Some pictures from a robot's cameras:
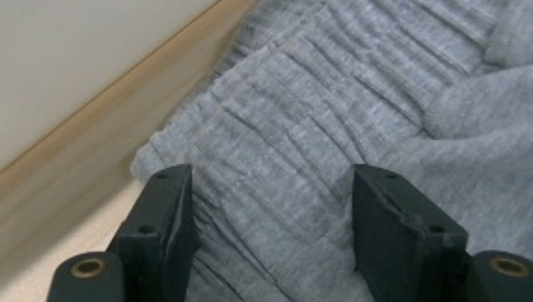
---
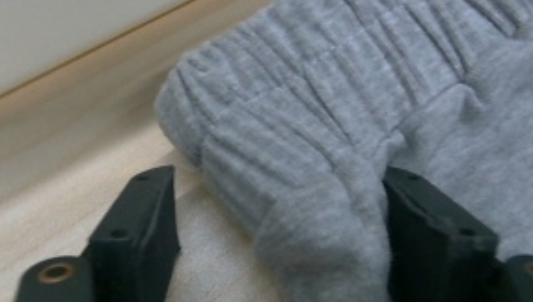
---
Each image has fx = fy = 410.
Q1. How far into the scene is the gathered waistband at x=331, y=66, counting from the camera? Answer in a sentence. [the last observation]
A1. The camera depth at the gathered waistband at x=331, y=66 is 9.8 cm.

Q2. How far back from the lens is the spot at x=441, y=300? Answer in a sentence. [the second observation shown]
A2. The spot at x=441, y=300 appears at a camera distance of 7.1 cm.

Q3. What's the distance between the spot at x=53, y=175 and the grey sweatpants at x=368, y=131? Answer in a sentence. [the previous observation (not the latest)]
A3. The Euclidean distance from the spot at x=53, y=175 to the grey sweatpants at x=368, y=131 measures 10.6 cm.

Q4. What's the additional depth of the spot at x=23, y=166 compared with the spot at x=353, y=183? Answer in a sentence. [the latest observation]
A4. Along the optical axis, the spot at x=23, y=166 is offset behind the spot at x=353, y=183 by 3.0 cm.

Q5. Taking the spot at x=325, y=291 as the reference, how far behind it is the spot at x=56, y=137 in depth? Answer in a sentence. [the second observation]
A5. Seen from the camera, the spot at x=56, y=137 lies further off than the spot at x=325, y=291 by about 3.9 cm.

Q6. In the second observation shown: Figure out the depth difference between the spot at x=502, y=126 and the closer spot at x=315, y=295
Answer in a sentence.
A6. Measured from the camera, the spot at x=502, y=126 sits behind the spot at x=315, y=295 by 2.5 cm.

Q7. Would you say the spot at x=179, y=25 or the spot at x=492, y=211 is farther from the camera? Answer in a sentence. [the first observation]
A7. Measured from the camera, the farther of the spot at x=179, y=25 and the spot at x=492, y=211 is the spot at x=179, y=25.

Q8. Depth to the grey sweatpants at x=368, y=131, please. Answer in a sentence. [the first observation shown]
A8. The camera sees the grey sweatpants at x=368, y=131 at a depth of 11.7 cm.

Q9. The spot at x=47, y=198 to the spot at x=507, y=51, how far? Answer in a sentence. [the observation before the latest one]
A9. The distance from the spot at x=47, y=198 to the spot at x=507, y=51 is 15.0 cm.

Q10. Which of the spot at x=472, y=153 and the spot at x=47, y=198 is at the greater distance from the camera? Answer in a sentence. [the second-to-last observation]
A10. Between the spot at x=472, y=153 and the spot at x=47, y=198, the object deeper in the scene is the spot at x=47, y=198.

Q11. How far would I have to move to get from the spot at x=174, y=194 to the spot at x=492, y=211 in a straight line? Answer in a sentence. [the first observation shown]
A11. From the spot at x=174, y=194 to the spot at x=492, y=211 it is 7.9 cm.

